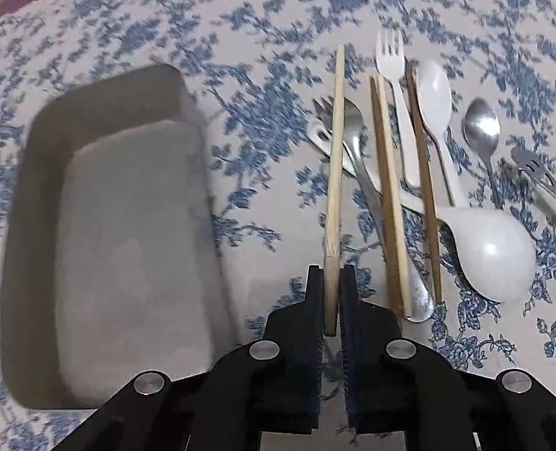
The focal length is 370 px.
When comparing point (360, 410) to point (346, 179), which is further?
point (346, 179)

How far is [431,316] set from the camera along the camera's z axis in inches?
7.37

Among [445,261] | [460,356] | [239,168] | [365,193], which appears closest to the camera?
[460,356]

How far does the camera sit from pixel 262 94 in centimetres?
27.9

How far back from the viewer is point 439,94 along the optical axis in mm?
246

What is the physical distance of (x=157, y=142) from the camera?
0.264 meters

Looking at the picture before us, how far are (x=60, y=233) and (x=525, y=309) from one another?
308mm

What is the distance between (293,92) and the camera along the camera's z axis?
277 millimetres

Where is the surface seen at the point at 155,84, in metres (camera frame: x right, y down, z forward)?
(-0.090, -0.097, 0.241)

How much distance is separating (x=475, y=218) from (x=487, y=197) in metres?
0.040

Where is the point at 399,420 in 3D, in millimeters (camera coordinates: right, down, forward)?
(24, 42, 67)

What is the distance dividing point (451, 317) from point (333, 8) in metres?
0.316

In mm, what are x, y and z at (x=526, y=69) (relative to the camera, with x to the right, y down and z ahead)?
(232, -145, 271)

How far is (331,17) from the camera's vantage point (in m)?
0.326

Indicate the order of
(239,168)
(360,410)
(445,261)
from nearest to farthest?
(360,410) → (445,261) → (239,168)

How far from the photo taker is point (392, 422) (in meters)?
0.068

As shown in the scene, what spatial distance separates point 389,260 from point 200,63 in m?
0.238

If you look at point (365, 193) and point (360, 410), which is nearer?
point (360, 410)

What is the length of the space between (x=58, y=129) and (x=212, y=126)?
124 mm

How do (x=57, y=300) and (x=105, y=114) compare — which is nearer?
(x=57, y=300)

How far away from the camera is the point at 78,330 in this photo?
20.3cm

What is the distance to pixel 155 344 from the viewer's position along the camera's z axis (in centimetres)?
19.6

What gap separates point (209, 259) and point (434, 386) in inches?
6.63
